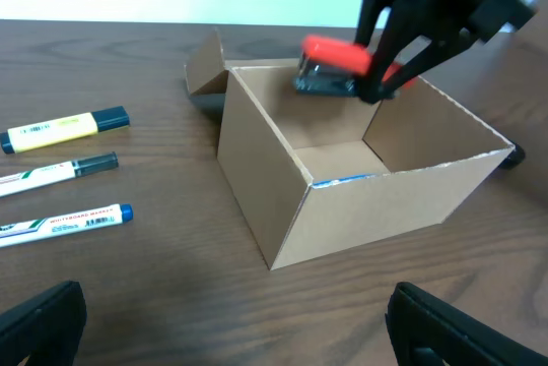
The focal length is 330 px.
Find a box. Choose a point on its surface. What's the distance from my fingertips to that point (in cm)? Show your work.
Where the fingertips would meet: at (230, 300), depth ≈ 9.5 cm
Box: at (306, 182), depth ≈ 18.6 cm
Forward = object depth − fingertip depth = 18.6 − 9.5 = 9.1 cm
Right of the fingertips ≈ 4.2 cm
Down from the fingertips ≈ -3.4 cm
Distance = √(forward² + right² + down²) = √(9.1² + 4.2² + (-3.4)²) = 10.6 cm
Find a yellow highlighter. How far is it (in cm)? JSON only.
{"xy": [26, 137], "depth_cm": 29.8}
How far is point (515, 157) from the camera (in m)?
0.401
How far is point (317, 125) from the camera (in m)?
0.354
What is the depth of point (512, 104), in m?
0.546
